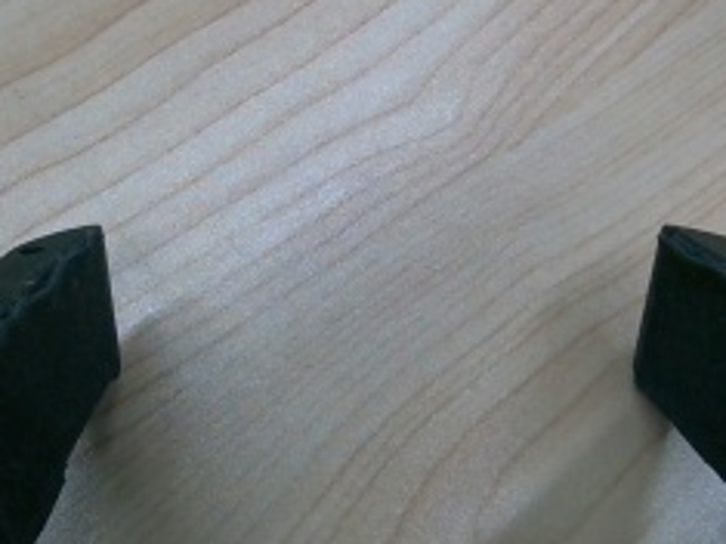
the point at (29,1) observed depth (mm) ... 128
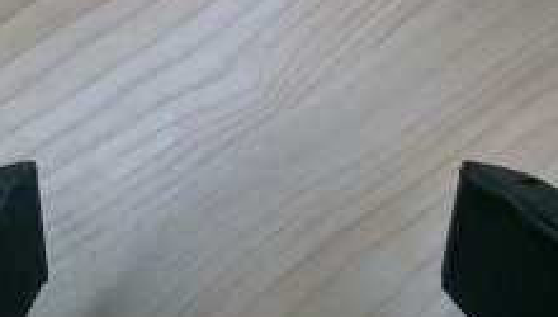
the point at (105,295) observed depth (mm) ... 111
